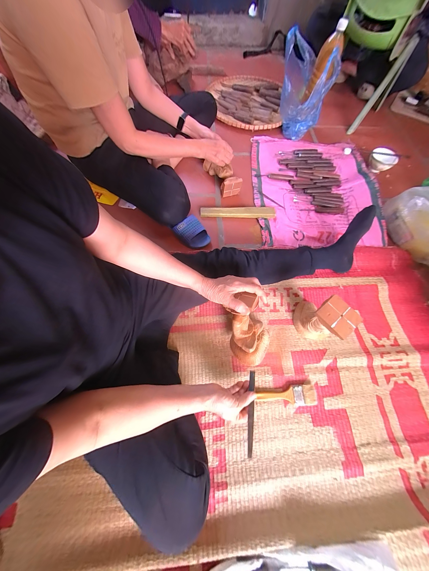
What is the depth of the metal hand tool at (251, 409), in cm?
41.3
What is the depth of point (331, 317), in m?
0.44
